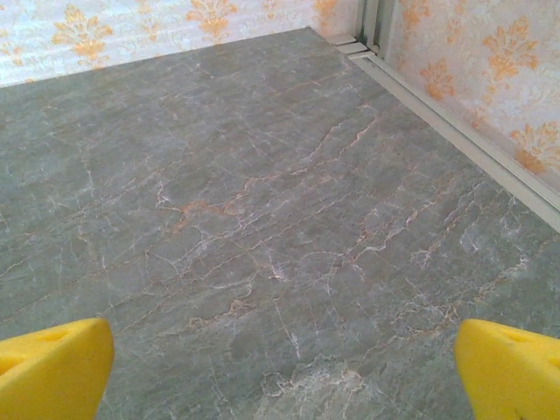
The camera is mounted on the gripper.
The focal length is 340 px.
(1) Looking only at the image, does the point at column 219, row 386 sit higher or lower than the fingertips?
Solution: lower
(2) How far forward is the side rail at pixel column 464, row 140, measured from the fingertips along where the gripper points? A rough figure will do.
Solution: 22cm
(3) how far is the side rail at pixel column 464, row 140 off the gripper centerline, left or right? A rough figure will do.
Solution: right by 15cm
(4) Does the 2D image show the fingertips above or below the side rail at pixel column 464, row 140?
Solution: below
